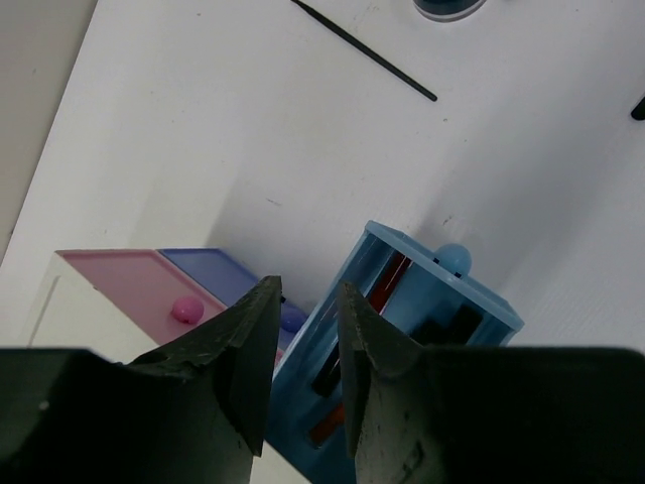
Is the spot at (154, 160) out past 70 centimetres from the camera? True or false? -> False
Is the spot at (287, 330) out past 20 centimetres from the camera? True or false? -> True
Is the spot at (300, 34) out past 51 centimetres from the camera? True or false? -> False
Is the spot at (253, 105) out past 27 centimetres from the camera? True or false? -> True
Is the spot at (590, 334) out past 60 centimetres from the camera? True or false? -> False
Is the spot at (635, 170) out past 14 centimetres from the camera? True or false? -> True
